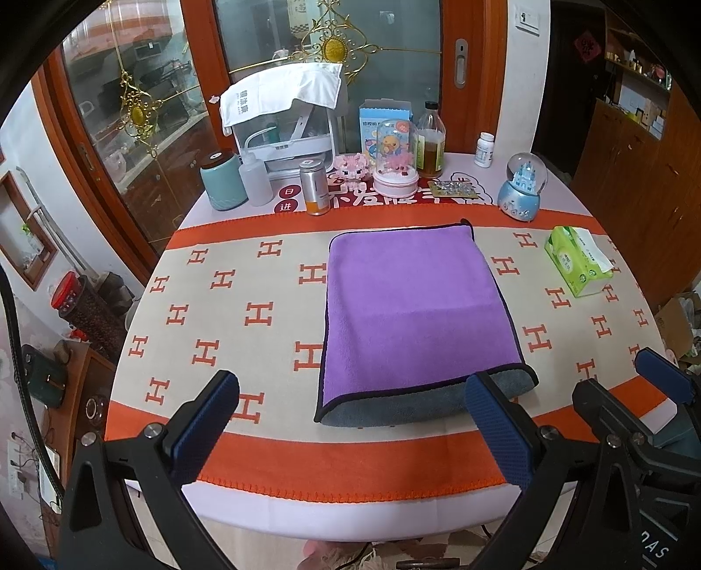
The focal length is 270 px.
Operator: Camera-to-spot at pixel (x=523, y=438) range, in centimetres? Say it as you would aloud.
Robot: Six centimetres
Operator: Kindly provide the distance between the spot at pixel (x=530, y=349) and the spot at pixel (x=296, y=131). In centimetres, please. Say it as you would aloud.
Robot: Sixty-six centimetres
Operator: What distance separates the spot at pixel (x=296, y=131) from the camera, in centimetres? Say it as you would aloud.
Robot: Fifty-five centimetres
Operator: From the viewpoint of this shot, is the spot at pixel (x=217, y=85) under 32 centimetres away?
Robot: No
